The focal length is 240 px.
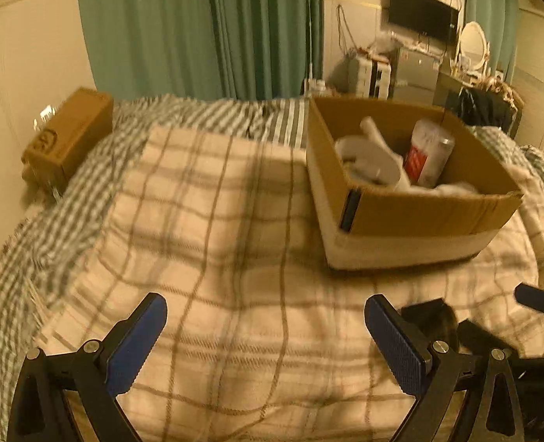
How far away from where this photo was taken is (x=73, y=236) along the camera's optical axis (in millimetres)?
236

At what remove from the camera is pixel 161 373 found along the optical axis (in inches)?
6.04

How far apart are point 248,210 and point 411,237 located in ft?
0.582

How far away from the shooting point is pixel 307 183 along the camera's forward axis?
304 millimetres

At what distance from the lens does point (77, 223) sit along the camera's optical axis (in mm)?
246

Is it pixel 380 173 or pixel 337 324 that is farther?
pixel 380 173

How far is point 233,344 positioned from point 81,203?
28.6 centimetres

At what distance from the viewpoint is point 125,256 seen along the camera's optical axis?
224 mm

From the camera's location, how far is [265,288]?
0.703 feet

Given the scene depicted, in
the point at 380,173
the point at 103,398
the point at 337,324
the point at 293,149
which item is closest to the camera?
the point at 103,398

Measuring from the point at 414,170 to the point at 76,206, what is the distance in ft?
1.572

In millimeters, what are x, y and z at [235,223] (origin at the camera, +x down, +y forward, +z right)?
(3, 265, -41)

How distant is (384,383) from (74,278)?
0.321 meters

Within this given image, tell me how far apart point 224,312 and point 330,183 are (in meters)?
0.144

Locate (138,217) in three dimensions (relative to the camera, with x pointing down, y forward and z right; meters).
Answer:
(-0.005, 0.252, -0.158)

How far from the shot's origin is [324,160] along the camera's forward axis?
20.9 centimetres

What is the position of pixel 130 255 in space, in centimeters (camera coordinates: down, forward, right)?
(3.6, 22.8, -15.4)

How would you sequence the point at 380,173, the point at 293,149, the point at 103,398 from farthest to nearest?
the point at 293,149
the point at 380,173
the point at 103,398

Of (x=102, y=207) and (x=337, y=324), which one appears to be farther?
(x=102, y=207)

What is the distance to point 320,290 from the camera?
210mm

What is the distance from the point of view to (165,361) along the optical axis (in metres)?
0.161

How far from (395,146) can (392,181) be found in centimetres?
8.6

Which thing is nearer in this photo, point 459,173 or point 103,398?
point 103,398
